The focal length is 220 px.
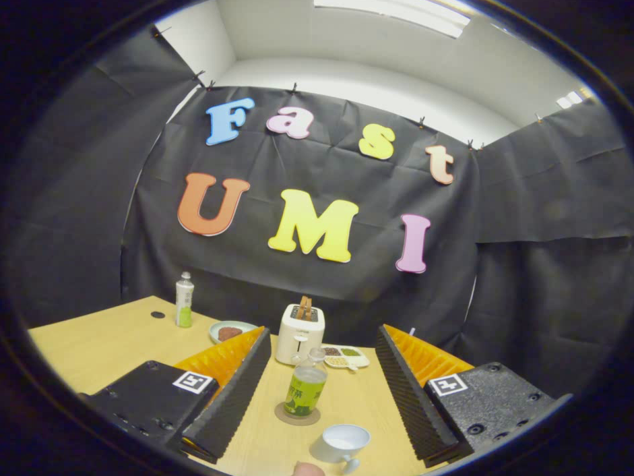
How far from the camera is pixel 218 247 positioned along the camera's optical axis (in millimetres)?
848

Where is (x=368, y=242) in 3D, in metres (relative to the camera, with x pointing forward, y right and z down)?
(0.928, 0.225, 0.021)

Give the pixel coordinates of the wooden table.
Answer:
(107, 340)

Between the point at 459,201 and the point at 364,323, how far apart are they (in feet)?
2.933

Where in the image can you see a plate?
(213, 333)

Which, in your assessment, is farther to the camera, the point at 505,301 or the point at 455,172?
the point at 455,172

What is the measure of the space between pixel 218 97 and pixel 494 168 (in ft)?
5.565

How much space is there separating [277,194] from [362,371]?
855 millimetres

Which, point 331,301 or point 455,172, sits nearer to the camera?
point 331,301

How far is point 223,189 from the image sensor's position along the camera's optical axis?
2.934 ft

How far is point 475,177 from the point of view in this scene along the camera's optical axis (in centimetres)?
101.4

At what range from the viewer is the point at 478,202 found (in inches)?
39.06

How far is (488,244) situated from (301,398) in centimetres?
115.0

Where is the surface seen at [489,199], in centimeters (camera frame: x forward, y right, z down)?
(90.8, 95.6, -25.5)

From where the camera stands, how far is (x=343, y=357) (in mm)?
613

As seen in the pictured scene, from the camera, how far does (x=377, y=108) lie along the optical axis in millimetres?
1060

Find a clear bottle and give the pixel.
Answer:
[304, 389]

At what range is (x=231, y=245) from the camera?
0.858 metres

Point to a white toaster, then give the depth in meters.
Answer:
(299, 334), 0.538 meters

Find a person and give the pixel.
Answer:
(304, 472)

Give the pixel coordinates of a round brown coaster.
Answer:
(296,415)

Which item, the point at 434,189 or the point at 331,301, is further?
the point at 434,189

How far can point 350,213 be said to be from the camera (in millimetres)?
949
